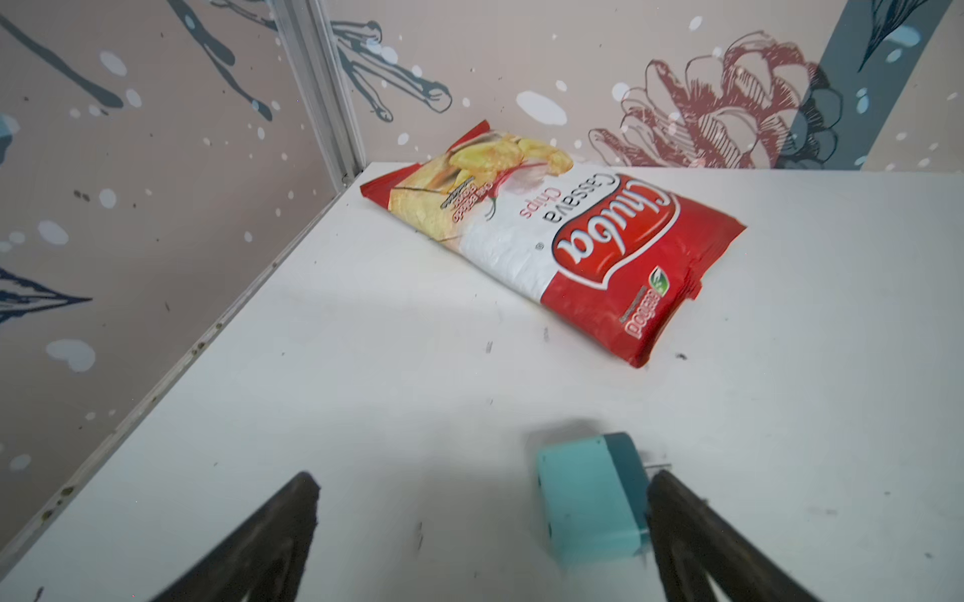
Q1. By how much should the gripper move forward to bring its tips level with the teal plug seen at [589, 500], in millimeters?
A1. Around 26 millimeters to go.

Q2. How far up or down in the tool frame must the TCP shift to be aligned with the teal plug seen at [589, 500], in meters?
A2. It's 0.045 meters down.

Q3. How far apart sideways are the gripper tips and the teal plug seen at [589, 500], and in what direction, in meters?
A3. From here, 0.046 meters to the right.

